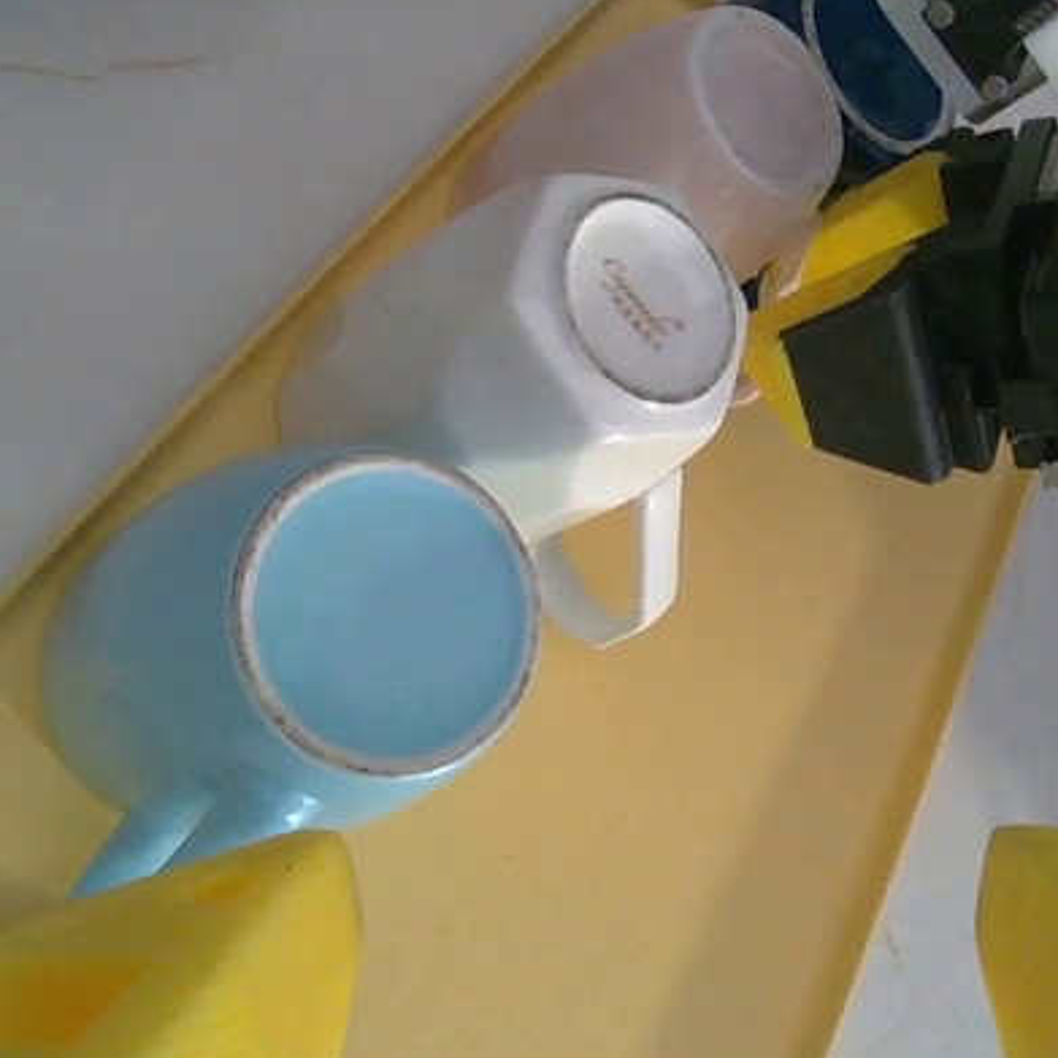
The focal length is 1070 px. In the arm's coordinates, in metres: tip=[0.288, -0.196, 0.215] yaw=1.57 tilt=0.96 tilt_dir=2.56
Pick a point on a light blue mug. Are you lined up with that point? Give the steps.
Light blue mug: pixel (377, 623)
Spot straight below the gripper: (148, 848)
Gap right in the image ≈ 0.010 m
Gap up in the image ≈ 0.038 m
Image right, in the arm's axes = (cos(yaw), sin(yaw)) = (cos(1.57), sin(1.57)) = (0.001, 1.000)
Image up, in the arm's axes = (-sin(yaw), cos(yaw)) = (-1.000, 0.001)
Move = gap right * image right + gap up * image up = 0.010 * (0.001, 1.000) + 0.038 * (-1.000, 0.001) = (-0.038, 0.010) m
Goal = tip + move = (0.288, -0.196) + (-0.038, 0.010) = (0.250, -0.186) m
Length of the move = sqrt((-0.038)^2 + 0.010^2) = 0.039 m
Lined up (within 0.02 m)? 0.039 >= 0.02, so no
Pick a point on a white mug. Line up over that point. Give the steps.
White mug: pixel (645, 304)
Spot straight below the gripper: (148, 848)
Gap right in the image ≈ 0.061 m
Gap up in the image ≈ 0.110 m
Image right, in the arm's axes = (cos(yaw), sin(yaw)) = (cos(1.57), sin(1.57)) = (0.001, 1.000)
Image up, in the arm's axes = (-sin(yaw), cos(yaw)) = (-1.000, 0.001)
Move = gap right * image right + gap up * image up = 0.061 * (0.001, 1.000) + 0.110 * (-1.000, 0.001) = (-0.110, 0.061) m
Goal = tip + move = (0.288, -0.196) + (-0.110, 0.061) = (0.178, -0.135) m
Length of the move = sqrt((-0.110)^2 + 0.061^2) = 0.126 m
Lined up before the move (within 0.02 m)? 0.126 >= 0.02, so no
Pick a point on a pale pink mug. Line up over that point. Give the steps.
Pale pink mug: pixel (745, 93)
Spot straight below the gripper: (148, 848)
Gap right in the image ≈ 0.096 m
Gap up in the image ≈ 0.181 m
Image right, in the arm's axes = (cos(yaw), sin(yaw)) = (cos(1.57), sin(1.57)) = (0.001, 1.000)
Image up, in the arm's axes = (-sin(yaw), cos(yaw)) = (-1.000, 0.001)
Move = gap right * image right + gap up * image up = 0.096 * (0.001, 1.000) + 0.181 * (-1.000, 0.001) = (-0.181, 0.096) m
Goal = tip + move = (0.288, -0.196) + (-0.181, 0.096) = (0.107, -0.100) m
Length of the move = sqrt((-0.181)^2 + 0.096^2) = 0.205 m
Lined up before the move (within 0.02 m)? 0.205 >= 0.02, so no
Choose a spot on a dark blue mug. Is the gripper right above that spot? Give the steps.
Dark blue mug: pixel (867, 55)
Spot straight below the gripper: (148, 848)
Gap right in the image ≈ 0.168 m
Gap up in the image ≈ 0.241 m
Image right, in the arm's axes = (cos(yaw), sin(yaw)) = (cos(1.57), sin(1.57)) = (0.001, 1.000)
Image up, in the arm's axes = (-sin(yaw), cos(yaw)) = (-1.000, 0.001)
Move = gap right * image right + gap up * image up = 0.168 * (0.001, 1.000) + 0.241 * (-1.000, 0.001) = (-0.241, 0.168) m
Goal = tip + move = (0.288, -0.196) + (-0.241, 0.168) = (0.047, -0.028) m
Length of the move = sqrt((-0.241)^2 + 0.168^2) = 0.294 m
Lined up (within 0.02 m)? 0.294 >= 0.02, so no
